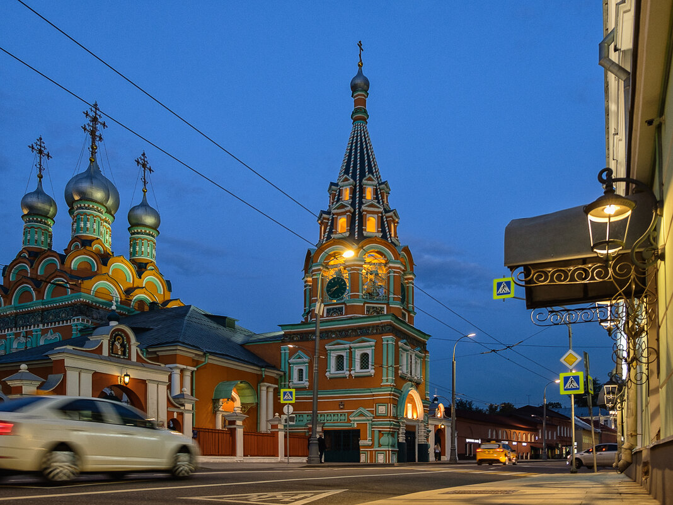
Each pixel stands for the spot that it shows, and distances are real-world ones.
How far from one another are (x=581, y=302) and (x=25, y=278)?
5017 cm

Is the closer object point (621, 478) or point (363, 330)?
point (621, 478)

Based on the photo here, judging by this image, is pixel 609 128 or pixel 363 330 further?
pixel 363 330

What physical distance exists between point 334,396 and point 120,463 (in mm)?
32043

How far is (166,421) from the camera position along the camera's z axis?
97.6ft

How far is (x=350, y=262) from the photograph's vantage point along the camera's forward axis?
44.4m

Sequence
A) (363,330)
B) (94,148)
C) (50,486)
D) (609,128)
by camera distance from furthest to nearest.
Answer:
(94,148) > (363,330) > (609,128) > (50,486)

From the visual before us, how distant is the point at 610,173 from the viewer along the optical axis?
6.52 meters

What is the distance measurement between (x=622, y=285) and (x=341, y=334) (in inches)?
1375

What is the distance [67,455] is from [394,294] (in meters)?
35.7

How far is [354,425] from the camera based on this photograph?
1596 inches

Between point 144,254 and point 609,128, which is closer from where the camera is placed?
point 609,128

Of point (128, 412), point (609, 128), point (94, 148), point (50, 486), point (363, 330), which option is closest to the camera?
point (50, 486)

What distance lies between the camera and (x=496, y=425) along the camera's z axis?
7000 cm

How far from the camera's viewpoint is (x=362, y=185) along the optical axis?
155 feet

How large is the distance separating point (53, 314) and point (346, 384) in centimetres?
2116

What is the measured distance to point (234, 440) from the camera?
29.3 m

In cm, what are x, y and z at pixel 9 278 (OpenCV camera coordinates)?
(-2566, 207, 5391)

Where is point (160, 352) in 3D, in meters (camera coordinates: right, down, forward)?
(-9.45, 5.34, 36.91)

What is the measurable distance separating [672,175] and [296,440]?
32.0 metres

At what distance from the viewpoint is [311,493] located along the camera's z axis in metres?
9.83

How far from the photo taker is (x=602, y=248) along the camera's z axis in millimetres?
7098

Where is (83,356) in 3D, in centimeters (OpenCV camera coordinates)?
(-955, 393, 2597)
